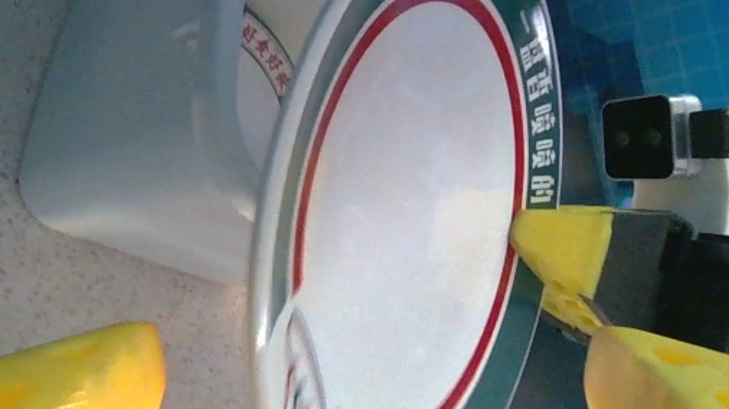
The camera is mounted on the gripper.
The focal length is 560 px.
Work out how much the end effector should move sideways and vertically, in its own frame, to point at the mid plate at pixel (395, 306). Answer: Move 1 cm to the right and 5 cm down.
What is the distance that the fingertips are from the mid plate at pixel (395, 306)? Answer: The mid plate is 9 cm away.
